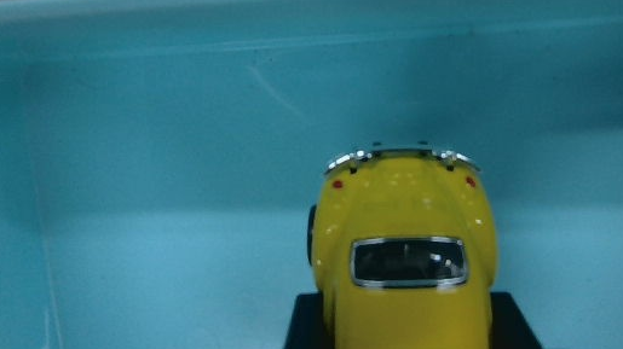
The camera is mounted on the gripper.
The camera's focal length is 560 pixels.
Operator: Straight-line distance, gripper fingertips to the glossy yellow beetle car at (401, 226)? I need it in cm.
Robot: 4.1 centimetres
